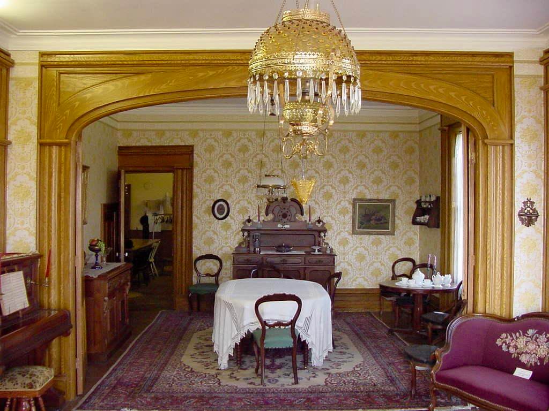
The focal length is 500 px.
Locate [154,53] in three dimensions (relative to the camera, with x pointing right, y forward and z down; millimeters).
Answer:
(-1206, 5082, -1530)

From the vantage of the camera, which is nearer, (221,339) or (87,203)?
(221,339)

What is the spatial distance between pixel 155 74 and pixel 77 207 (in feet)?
5.23

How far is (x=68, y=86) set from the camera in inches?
201

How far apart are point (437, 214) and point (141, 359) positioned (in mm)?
5128

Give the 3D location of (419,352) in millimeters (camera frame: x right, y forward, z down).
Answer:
(1470, 5117, 1497)

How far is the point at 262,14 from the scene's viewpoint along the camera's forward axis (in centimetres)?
455

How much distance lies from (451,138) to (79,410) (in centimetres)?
629

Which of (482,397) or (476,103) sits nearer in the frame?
(482,397)

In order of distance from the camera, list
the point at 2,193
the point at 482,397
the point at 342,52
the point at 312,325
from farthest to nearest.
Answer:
the point at 312,325, the point at 2,193, the point at 482,397, the point at 342,52

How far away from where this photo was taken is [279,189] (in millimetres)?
9039

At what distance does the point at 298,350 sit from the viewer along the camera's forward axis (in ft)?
21.4

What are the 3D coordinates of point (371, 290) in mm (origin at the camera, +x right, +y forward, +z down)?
(1802, 9352, 1584)

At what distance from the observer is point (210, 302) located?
358 inches

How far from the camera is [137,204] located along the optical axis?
50.1 ft

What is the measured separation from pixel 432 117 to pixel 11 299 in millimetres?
6979

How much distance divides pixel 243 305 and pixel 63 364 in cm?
196

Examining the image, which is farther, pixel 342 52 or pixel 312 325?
pixel 312 325

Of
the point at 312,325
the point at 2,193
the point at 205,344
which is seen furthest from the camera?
the point at 205,344

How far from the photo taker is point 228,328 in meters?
5.88

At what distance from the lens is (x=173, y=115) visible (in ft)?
30.7

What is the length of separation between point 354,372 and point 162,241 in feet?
33.0

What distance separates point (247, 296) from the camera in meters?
6.01
